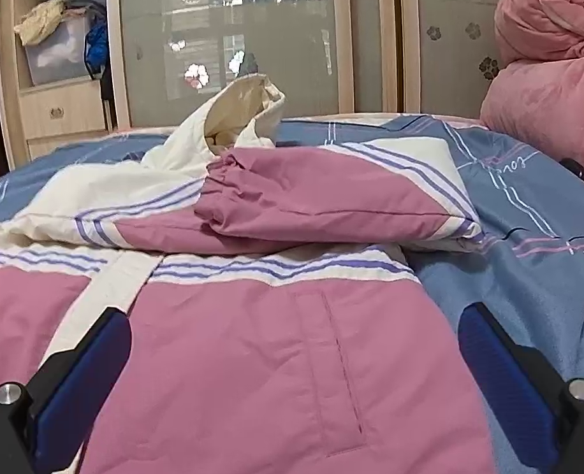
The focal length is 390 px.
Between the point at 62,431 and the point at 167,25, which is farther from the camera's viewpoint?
the point at 167,25

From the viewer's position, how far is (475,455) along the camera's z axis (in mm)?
173

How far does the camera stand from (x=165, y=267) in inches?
14.45

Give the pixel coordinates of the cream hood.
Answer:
(240,113)

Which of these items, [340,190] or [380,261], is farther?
[340,190]

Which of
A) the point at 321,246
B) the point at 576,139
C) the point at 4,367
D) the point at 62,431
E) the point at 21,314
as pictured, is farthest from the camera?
the point at 576,139

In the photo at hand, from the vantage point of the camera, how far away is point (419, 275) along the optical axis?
346 millimetres

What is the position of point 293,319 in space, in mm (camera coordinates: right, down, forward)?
(1, 60, 281)

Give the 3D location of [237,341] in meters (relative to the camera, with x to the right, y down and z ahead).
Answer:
(-0.037, 0.073, 0.264)

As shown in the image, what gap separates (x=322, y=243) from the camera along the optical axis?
1.251 feet

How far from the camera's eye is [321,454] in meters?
0.189

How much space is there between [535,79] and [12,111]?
178.6 cm

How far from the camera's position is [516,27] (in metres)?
0.714

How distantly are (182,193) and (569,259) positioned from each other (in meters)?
0.463

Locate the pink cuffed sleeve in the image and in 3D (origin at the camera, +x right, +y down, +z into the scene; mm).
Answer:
(304, 196), at (12, -41, 395)

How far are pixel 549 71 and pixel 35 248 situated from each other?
0.966 m

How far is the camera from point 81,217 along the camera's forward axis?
399 mm

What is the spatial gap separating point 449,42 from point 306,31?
1.543 ft

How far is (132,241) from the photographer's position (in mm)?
393
